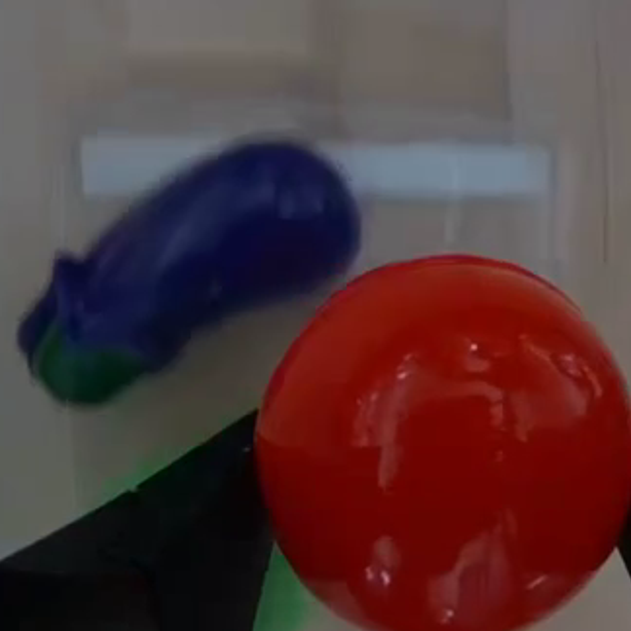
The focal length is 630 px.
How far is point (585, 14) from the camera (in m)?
0.16
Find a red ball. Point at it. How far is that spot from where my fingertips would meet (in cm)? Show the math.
Where the fingertips would meet: pixel (441, 445), depth ≈ 11.0 cm
Red ball: pixel (448, 425), depth ≈ 7.5 cm
Forward = object depth - fingertip depth = 7.5 - 11.0 = -3.5 cm
Right of the fingertips ≈ -0.2 cm
Down from the fingertips ≈ -0.8 cm
Distance = sqrt(forward^2 + right^2 + down^2) = sqrt((-3.5)^2 + (-0.2)^2 + (-0.8)^2) = 3.6 cm
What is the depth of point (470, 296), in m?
0.08
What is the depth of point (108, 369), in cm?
11.4
